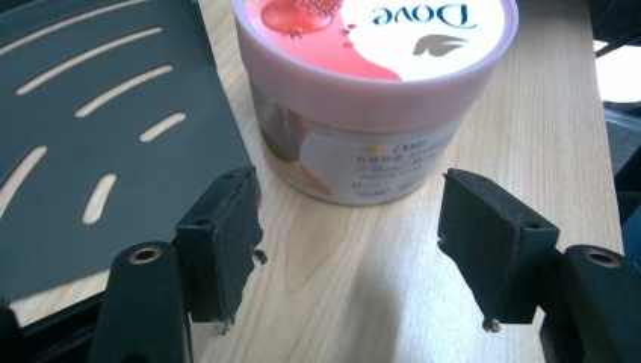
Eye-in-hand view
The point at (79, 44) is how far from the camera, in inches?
7.8 inches

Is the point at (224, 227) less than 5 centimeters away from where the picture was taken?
No

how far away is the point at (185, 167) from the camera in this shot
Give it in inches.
6.0 inches

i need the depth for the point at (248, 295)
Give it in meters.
0.123 meters

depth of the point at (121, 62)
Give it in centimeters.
19.1 centimeters

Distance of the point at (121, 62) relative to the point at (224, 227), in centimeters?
17.1 centimeters

